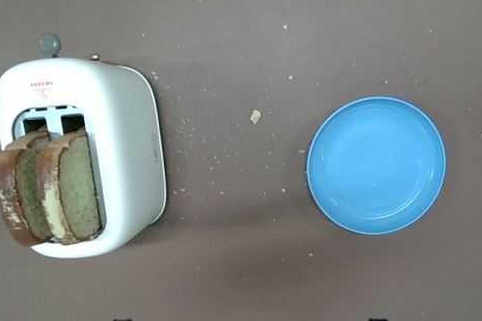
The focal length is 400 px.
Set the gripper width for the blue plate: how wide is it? 8 inches
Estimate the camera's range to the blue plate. 23 inches
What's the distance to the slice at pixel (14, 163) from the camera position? 14 inches
